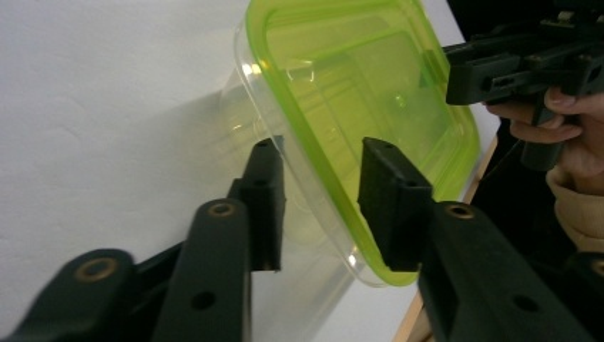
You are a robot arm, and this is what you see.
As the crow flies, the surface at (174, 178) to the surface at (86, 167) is 27 mm.
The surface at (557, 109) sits 177 mm from the camera.
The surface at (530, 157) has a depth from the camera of 228 mm.
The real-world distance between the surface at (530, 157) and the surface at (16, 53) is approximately 290 mm.
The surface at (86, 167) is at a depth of 96 mm.
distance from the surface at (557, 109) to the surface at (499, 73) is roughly 46 mm
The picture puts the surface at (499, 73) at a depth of 166 mm.
